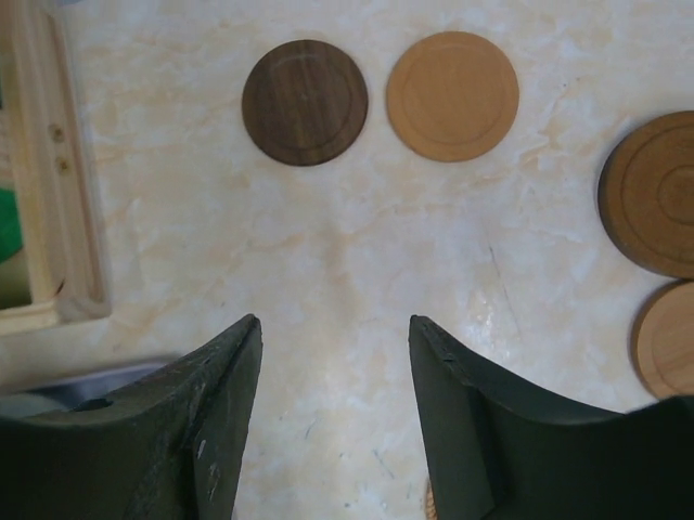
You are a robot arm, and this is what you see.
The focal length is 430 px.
> Distance of point (184, 277) from the lens? In mm, please. Tell me briefly.
Maybe 307 millimetres.
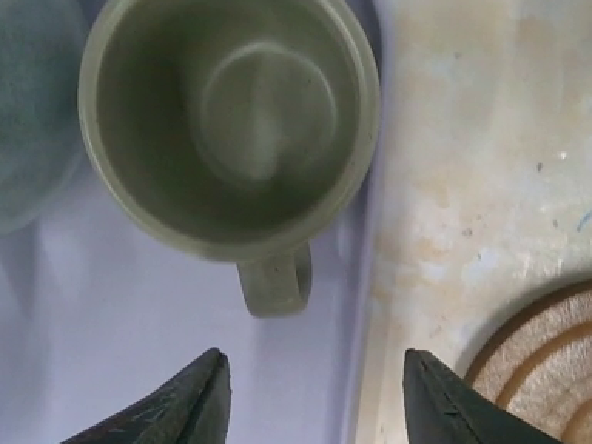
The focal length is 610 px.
> Distance of point (265, 330) from the lens? In mm, please. Tell me briefly.
Maybe 194 millimetres.
